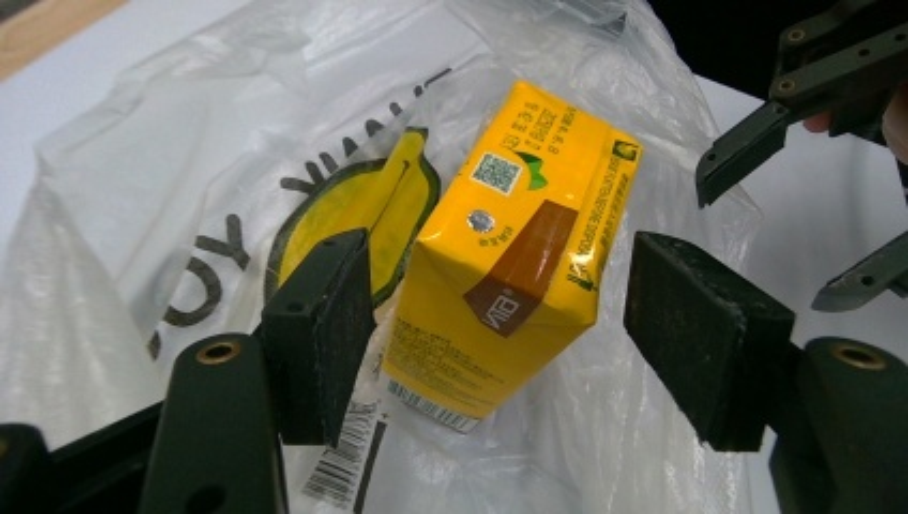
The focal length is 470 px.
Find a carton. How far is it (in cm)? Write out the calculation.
Position in the image: (512, 258)
Endpoints: (427, 222), (596, 310)
Size in pixels = sqrt((596 - 427)^2 + (310 - 222)^2) = 191 px
Real size: about 3.9 cm
Distance from the camera = focal length * real size / size in pixels = 470 * 3.9 / 191 = 9.6 cm
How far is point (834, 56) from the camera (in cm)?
16.4
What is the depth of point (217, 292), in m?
0.18
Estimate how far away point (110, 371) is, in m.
0.17
